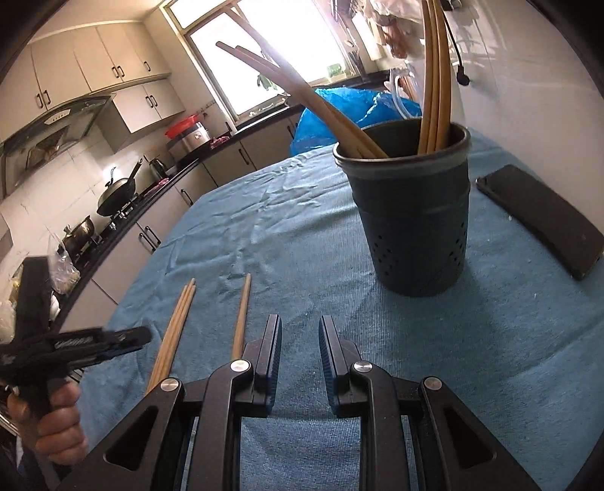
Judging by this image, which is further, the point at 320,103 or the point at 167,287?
the point at 167,287

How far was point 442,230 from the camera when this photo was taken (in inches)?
4.15

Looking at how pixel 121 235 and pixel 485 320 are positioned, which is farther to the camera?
pixel 121 235

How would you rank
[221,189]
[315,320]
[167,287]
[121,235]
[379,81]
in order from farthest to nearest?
[379,81] > [121,235] > [221,189] > [167,287] > [315,320]

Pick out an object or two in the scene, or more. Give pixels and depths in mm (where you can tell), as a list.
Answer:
- phone [540, 219]
- dark holder [411, 219]: 105 mm

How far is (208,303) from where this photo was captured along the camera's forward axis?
0.784ft

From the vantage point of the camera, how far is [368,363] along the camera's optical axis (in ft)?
0.258

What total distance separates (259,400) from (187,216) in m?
0.565

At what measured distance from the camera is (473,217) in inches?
6.54

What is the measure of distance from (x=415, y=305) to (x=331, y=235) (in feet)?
0.387

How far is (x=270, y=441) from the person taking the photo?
111 mm

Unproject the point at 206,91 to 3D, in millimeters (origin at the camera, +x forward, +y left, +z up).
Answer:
(1534, 808, 1506)

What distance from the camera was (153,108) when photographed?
130.1 cm

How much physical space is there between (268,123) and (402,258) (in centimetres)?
143.4

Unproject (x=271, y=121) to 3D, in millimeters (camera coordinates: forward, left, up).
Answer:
(1240, 161, 865)

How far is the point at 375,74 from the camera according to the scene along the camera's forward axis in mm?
1191

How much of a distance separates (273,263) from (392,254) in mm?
137

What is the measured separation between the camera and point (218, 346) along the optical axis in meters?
0.188
